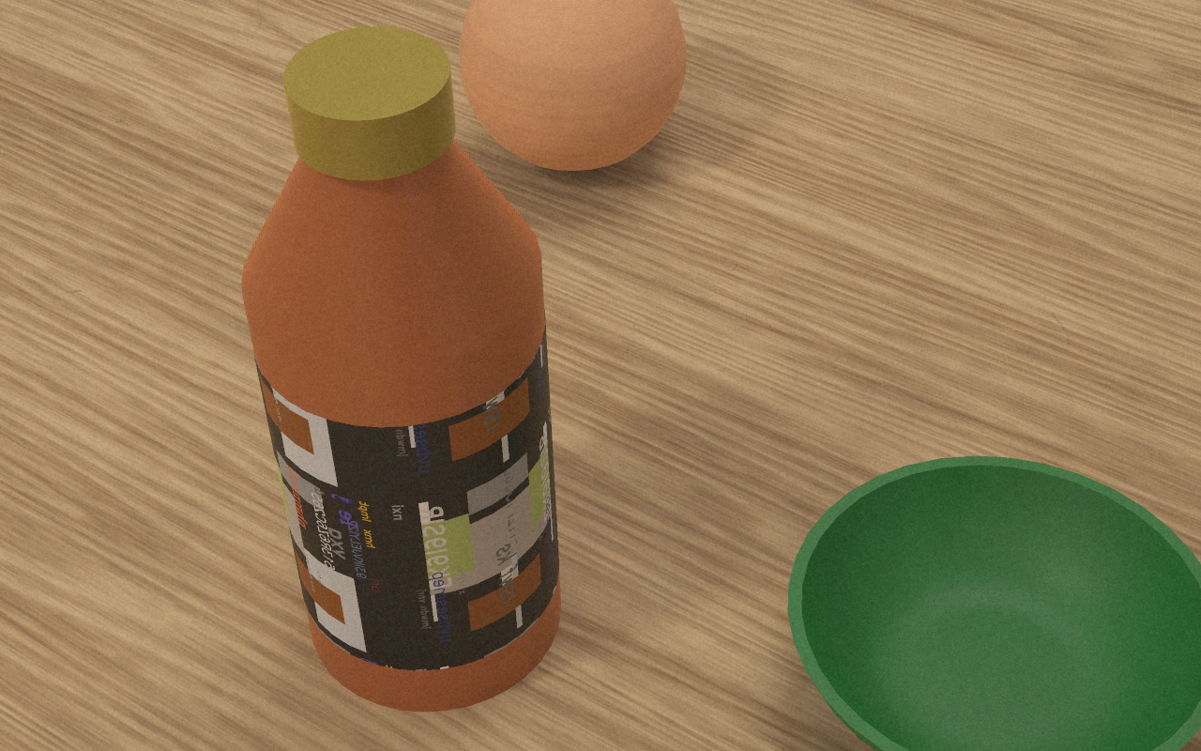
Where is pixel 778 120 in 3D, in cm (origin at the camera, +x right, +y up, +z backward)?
(5.5, 7.9, -57.5)

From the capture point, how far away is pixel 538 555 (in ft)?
1.314

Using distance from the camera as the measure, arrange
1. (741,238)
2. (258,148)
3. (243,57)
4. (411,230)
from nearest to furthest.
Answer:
1. (411,230)
2. (741,238)
3. (258,148)
4. (243,57)

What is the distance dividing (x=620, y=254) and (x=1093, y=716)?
0.195m

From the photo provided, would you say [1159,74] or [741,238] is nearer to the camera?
[741,238]

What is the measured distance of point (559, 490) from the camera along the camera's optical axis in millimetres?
462

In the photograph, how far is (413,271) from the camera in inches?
13.33

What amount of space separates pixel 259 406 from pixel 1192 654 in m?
0.240

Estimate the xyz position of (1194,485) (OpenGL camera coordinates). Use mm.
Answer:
(147, -27, -458)

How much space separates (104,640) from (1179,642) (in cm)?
24.3

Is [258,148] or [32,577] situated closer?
[32,577]

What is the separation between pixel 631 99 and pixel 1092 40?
17.6 centimetres

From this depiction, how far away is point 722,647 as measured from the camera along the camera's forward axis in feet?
1.394

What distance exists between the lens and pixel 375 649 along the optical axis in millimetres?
401

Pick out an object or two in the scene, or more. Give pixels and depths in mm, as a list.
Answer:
- bowl [999,612]: 425 mm

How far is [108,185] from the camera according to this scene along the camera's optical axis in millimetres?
558

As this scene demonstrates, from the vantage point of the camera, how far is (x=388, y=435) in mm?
354

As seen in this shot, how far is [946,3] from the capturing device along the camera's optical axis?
2.041 ft
